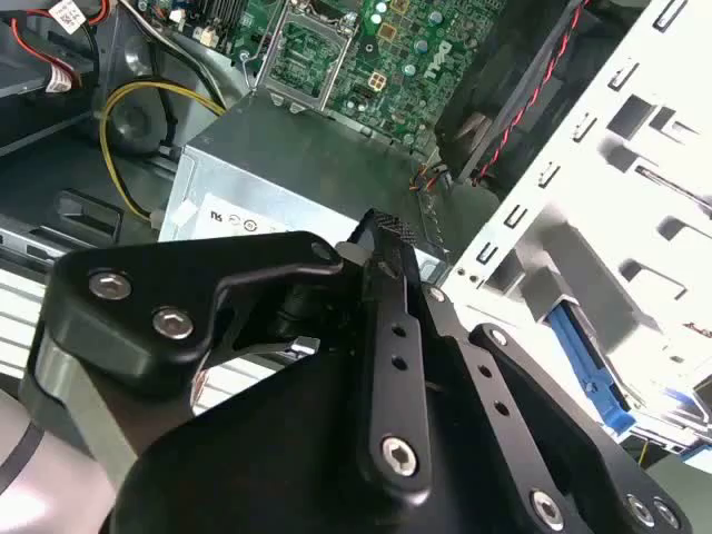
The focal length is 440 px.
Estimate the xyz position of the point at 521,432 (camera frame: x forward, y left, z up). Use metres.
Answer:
(0.079, -0.030, -0.030)

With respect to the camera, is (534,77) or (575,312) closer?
(534,77)

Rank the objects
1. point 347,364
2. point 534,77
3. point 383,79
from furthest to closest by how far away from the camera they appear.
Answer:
1. point 383,79
2. point 534,77
3. point 347,364

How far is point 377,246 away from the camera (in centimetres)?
13.9

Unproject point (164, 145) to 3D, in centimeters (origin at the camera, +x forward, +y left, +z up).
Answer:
(35.4, 15.3, 9.7)

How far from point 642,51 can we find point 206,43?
0.822ft

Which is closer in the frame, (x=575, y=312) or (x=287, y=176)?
(x=287, y=176)

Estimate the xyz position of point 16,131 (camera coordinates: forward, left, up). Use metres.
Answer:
(0.262, 0.203, 0.080)

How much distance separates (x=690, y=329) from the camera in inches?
17.51

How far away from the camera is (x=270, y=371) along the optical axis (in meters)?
0.254

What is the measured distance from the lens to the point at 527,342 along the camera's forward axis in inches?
18.14

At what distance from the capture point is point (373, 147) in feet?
1.086

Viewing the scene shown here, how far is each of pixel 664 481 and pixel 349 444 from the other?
2295 mm

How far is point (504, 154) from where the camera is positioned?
0.644 ft

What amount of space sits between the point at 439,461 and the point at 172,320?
50mm

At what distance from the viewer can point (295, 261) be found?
0.338 feet

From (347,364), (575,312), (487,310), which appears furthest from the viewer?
(487,310)

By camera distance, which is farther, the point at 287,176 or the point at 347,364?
the point at 287,176

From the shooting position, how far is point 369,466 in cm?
5.9

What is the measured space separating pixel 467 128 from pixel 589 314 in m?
0.171

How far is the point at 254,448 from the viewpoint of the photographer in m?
0.063

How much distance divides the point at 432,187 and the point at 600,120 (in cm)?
12.9

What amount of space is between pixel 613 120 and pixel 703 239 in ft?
0.493
